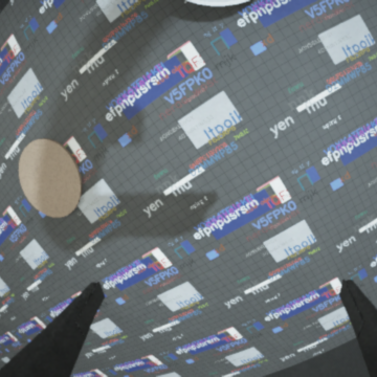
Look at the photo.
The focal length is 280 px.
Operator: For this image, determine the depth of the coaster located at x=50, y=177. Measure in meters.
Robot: Close to 0.311 metres.
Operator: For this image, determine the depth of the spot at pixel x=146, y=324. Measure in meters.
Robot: Close to 0.380 metres.
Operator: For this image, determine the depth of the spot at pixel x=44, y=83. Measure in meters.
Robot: Close to 0.276 metres.
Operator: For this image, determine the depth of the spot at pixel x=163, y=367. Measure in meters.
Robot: Close to 0.419 metres.
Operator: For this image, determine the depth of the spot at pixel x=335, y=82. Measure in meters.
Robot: Close to 0.227 metres.
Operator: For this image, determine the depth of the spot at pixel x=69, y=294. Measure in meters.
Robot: Close to 0.386 metres.
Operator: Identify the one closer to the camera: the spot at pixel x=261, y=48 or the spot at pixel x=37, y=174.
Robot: It looks like the spot at pixel x=261, y=48 is nearer.
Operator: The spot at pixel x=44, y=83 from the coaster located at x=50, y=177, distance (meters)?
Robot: Approximately 0.111 metres.
